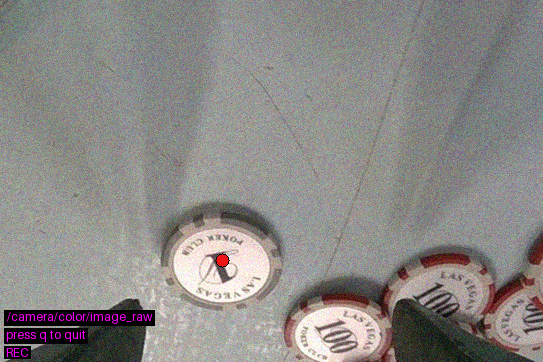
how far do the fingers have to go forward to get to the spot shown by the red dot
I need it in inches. 0.7
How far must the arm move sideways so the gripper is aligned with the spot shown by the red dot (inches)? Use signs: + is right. -0.6
